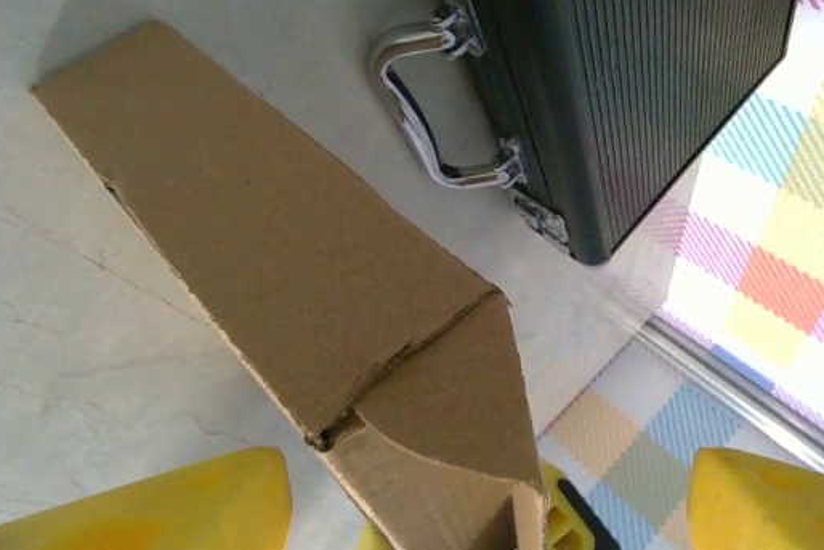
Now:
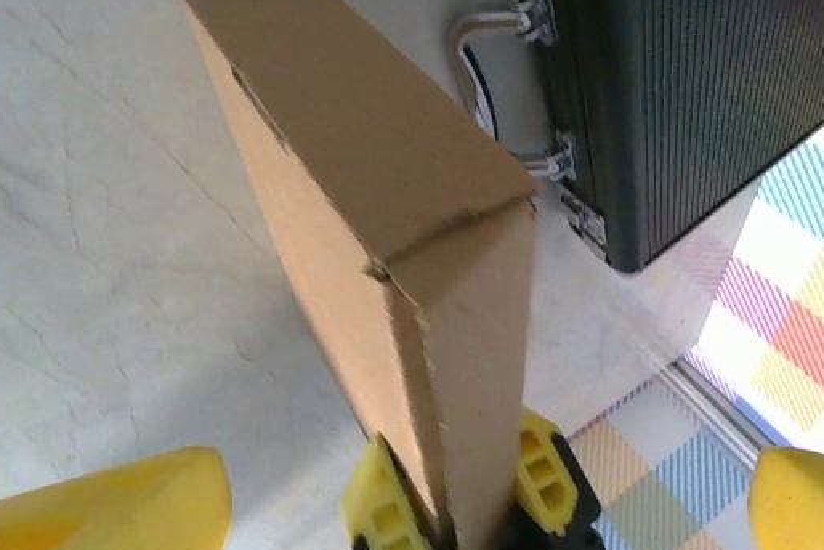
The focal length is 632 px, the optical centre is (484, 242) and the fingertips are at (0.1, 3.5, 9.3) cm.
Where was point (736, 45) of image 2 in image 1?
[672, 20]
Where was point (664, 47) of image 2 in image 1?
[601, 39]
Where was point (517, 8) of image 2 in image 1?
[438, 27]
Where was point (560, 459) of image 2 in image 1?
[571, 506]
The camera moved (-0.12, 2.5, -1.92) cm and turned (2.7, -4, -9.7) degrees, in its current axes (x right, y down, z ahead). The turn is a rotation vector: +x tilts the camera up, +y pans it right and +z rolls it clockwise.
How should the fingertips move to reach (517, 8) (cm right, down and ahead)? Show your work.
Same point in image 1: (438, 27)
Lens distortion: small
Corrected for the turn = (438, 27) rotated by (-2.7, 4, 9.7) degrees = (516, 59)
Disparity in y = 59 - 8 = 51 px
Pixels from centre = 59 - 242 = -183 px
Depth = (focal length * move down - pixels from centre * move ahead) / disparity = (632 * 2.5 - (-183) * (-1.92)) / 51 = (1580 - 351.36) / 51 = 1228.64 / 51 = 24.1 cm
Right of the camera = (x - centre x) * depth / focal length = (517 - 484) * 24.1 / 632 = 1.3 cm
Down from the camera = (y - centre y) * depth / focal length = (8 - 242) * 24.1 / 632 = -8.9 cm
Offset = (right, down, depth) - fingertips = (1.3, -8.9, 24.1) - (0.1, 3.5, 9.3) = (1.2, -12.4, 14.8) cm
If I closed now, would that point be between the fingertips? no
